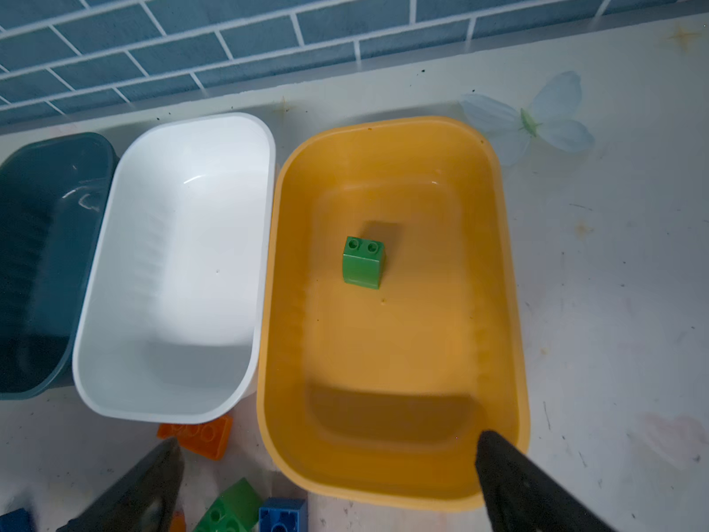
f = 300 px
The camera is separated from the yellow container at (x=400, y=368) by 24.9 centimetres.
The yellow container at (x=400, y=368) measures 16.5 centimetres across.
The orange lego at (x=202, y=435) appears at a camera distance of 25.9 centimetres.
